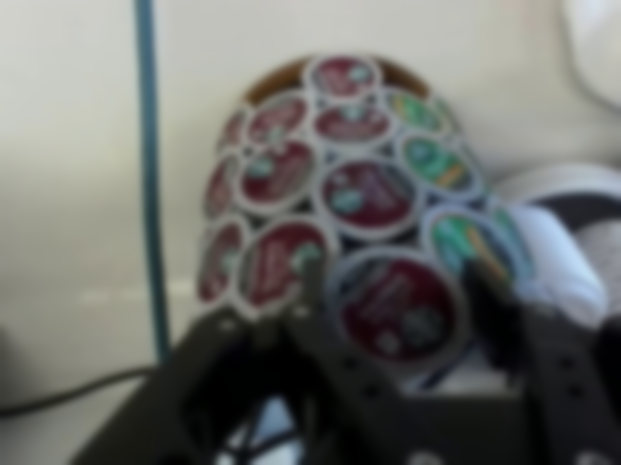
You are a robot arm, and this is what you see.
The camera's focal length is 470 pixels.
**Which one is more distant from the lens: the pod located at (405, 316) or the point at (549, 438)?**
the pod located at (405, 316)

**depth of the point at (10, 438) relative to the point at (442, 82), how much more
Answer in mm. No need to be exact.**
250mm

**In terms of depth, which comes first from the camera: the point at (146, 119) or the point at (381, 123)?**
the point at (381, 123)

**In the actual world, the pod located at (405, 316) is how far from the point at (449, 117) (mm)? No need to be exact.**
213mm

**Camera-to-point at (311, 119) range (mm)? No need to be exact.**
255mm

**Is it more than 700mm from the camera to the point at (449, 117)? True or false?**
false

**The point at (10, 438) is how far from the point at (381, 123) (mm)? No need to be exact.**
647mm

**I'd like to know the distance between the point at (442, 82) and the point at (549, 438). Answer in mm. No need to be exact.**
326mm

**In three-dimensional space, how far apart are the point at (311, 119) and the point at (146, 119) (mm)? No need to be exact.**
169mm

